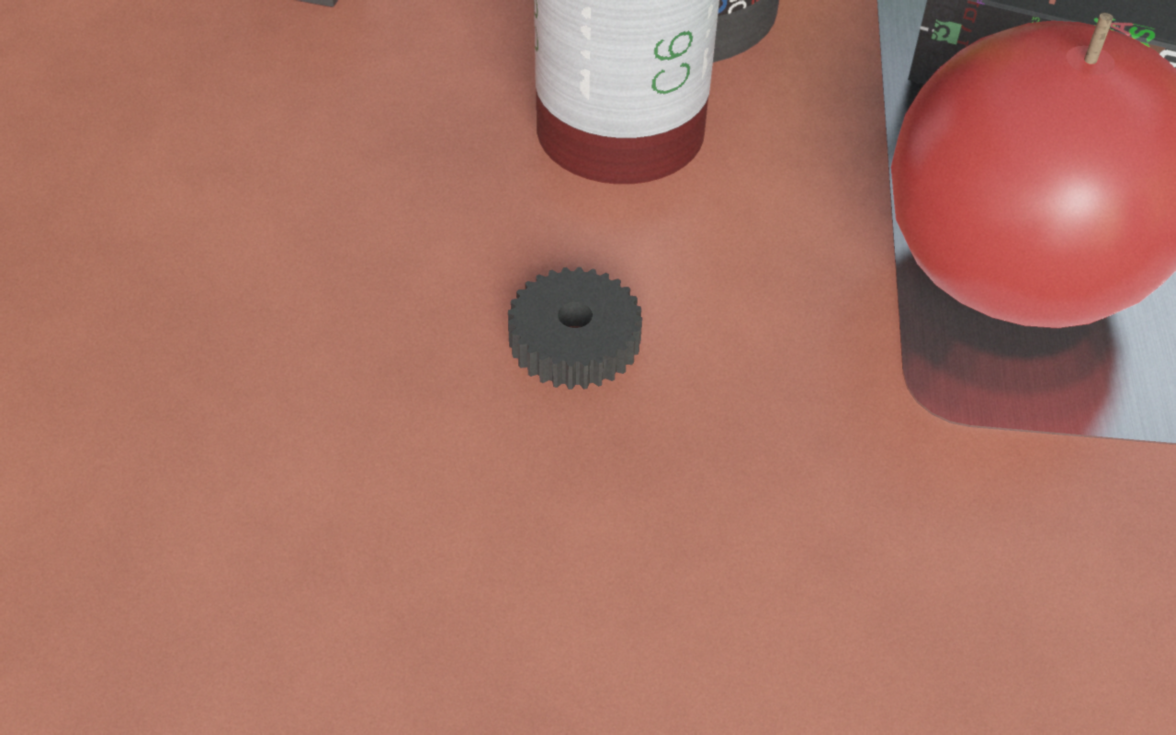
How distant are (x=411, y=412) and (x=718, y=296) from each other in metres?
0.076

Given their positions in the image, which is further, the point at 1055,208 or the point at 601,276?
the point at 601,276

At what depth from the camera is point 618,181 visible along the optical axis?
1.088 feet

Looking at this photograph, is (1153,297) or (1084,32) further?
(1153,297)

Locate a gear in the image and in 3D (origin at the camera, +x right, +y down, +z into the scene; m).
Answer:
(574, 347), at (-0.003, -0.004, 0.287)

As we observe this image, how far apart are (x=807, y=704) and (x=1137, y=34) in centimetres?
18.9

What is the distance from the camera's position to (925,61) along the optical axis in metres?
0.352

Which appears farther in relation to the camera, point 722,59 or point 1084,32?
point 722,59

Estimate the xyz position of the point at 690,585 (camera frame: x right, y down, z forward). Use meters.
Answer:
(0.020, 0.042, 0.259)

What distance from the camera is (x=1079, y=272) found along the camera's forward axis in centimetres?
26.6

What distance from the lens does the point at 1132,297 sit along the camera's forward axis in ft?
0.907

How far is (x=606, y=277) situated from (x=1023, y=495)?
0.327 ft

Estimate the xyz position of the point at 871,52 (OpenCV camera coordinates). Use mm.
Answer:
(78, -86, 368)

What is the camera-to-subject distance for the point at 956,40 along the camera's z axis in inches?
13.56

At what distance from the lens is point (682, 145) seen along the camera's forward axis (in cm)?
33.0

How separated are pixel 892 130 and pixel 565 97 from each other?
0.088 metres

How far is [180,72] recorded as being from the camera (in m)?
0.358

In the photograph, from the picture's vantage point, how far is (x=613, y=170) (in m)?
0.329
